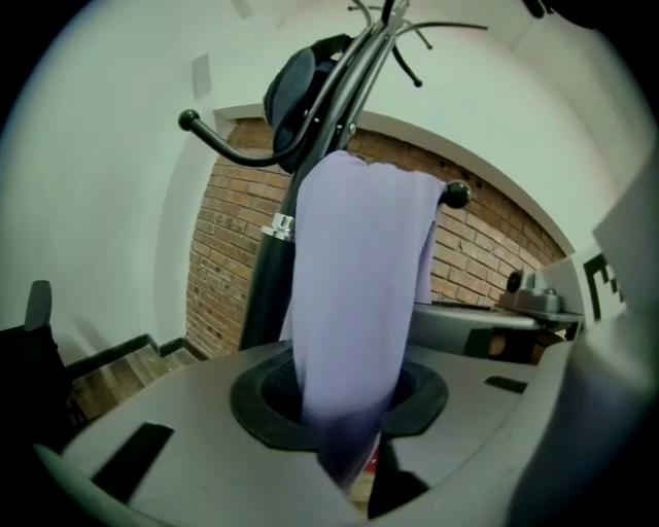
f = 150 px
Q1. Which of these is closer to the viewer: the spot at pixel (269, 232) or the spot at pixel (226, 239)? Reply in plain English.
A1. That would be the spot at pixel (269, 232).

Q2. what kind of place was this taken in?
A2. it's an indoor room with pale walls and a section of exposed brick.

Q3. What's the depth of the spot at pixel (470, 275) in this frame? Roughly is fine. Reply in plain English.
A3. It's 49 centimetres away.

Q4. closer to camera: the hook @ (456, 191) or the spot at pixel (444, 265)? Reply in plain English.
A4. It's the hook @ (456, 191).

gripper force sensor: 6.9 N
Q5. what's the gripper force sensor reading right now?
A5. it reads 6.9 N

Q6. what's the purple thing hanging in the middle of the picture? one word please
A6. cloth

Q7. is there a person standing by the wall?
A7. no, there's nobody standing by the wall.

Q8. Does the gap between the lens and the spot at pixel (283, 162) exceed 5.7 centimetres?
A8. yes

